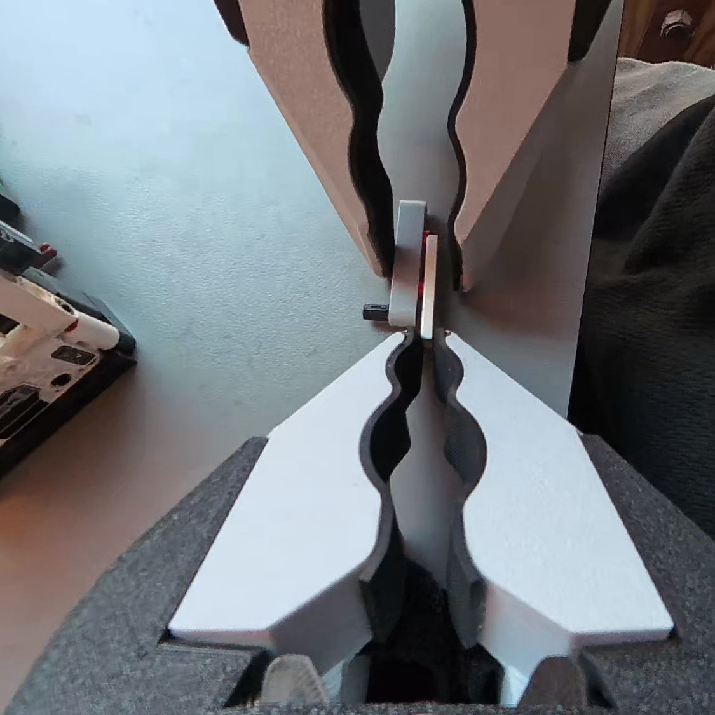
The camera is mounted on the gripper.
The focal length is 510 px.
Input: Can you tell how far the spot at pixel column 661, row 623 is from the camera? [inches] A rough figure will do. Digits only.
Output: 2
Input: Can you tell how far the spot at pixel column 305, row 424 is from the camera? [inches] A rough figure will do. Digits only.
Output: 4
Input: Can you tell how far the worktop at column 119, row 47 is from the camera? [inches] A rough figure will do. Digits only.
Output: 8
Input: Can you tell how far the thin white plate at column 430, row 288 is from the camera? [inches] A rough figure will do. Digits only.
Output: 6
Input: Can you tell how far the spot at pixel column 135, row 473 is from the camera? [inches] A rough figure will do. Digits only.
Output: 6
